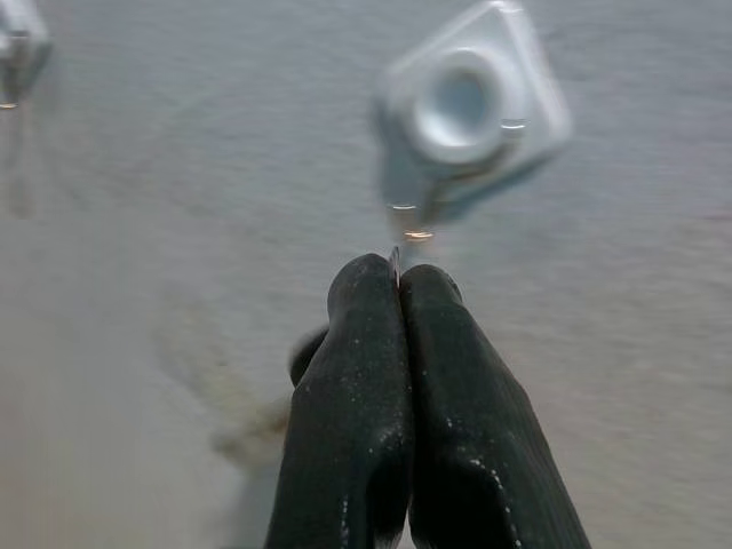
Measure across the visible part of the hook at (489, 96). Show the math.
Real size ≈ 5.2 cm
Edge pixels: (382, 161), (548, 61)
Size in the image = sqrt((548 - 382)^2 + (161 - 61)^2) = 194 px
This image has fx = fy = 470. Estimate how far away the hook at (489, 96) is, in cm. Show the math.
Depth = focal length * real size / size in the image = 470 * 5.2 / 194 = 12.6 cm
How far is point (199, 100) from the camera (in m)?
0.179
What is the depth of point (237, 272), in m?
0.192
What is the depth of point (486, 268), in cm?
13.9
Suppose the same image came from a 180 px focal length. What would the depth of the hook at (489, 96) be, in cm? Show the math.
Depth = focal length * real size / size in the image = 180 * 5.2 / 194 = 4.8 cm
